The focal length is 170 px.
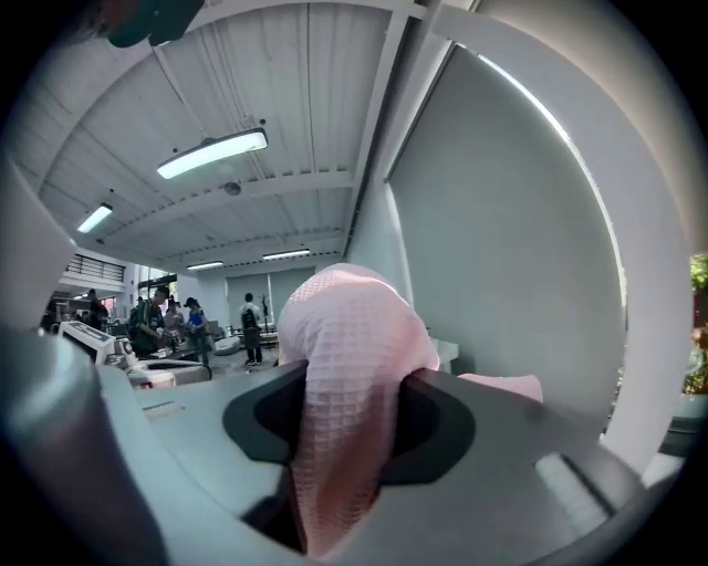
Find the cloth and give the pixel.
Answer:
(346,354)

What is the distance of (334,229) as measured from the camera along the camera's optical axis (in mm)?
3843

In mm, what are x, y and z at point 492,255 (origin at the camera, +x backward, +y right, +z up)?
(-709, 723, 119)

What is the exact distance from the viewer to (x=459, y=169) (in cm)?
79.7

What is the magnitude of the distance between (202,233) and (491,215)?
4.374 meters

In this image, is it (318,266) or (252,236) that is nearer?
(252,236)

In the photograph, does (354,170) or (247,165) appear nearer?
(247,165)

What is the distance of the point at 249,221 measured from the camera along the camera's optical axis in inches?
110.85

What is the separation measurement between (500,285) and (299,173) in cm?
236.6

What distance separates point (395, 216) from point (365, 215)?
83.3 cm

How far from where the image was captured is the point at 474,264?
84.4 centimetres

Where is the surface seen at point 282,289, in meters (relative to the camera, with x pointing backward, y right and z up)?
(-4.740, -2.071, -0.298)

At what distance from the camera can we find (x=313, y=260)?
16.113 feet

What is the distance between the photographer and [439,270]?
1175 mm

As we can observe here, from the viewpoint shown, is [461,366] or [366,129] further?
[366,129]

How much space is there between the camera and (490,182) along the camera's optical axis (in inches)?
24.62

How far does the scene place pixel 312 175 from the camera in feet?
6.395

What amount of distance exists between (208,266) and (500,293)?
552.6cm
